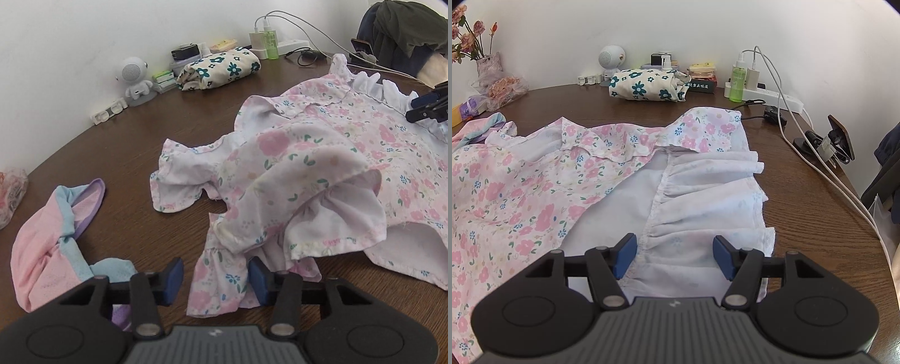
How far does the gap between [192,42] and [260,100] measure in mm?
462

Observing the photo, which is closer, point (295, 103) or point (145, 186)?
point (145, 186)

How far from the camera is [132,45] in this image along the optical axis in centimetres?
51.4

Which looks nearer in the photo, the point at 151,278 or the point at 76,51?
the point at 151,278

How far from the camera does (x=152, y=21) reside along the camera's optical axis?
50.4 cm

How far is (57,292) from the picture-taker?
0.144 m

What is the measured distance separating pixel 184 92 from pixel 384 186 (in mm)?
473

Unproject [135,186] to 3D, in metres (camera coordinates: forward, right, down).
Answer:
(0.282, -0.114, 0.004)

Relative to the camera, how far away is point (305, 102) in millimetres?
315

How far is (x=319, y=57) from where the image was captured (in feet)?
1.766

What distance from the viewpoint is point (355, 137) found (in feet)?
0.807

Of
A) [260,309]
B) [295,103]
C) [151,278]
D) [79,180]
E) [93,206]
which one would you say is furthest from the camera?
[79,180]

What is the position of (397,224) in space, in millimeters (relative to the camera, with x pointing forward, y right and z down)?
(146, 144, 30)

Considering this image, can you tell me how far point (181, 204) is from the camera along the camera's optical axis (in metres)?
0.232

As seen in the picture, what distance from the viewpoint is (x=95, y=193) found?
28.6 cm

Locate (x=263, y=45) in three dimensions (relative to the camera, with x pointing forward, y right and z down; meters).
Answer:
(0.585, 0.120, -0.409)

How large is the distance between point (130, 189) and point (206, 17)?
1.965 feet

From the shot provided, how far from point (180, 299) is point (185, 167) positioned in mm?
126

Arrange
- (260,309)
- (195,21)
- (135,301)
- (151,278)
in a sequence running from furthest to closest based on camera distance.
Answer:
(195,21), (260,309), (151,278), (135,301)

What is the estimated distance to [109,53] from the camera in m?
0.492

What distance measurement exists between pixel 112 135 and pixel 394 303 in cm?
52.6

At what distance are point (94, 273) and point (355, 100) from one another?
1.389ft

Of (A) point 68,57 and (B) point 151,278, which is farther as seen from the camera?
(A) point 68,57
